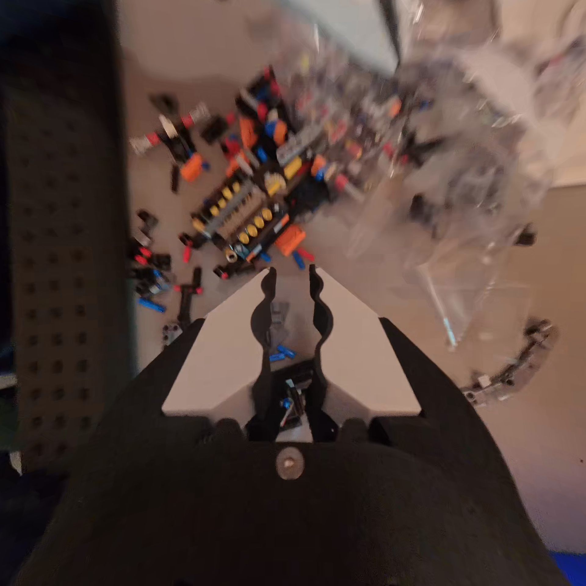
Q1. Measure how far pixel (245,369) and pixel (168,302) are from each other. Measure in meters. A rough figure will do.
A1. 0.17 meters

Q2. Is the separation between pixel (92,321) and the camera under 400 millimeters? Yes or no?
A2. Yes

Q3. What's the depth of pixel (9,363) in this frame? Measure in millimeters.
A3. 344 millimeters

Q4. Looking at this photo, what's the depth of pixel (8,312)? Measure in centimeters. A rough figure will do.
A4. 28 centimeters

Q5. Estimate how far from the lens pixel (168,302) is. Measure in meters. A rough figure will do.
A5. 0.21 meters

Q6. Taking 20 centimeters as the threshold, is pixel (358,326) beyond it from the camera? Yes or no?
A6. No

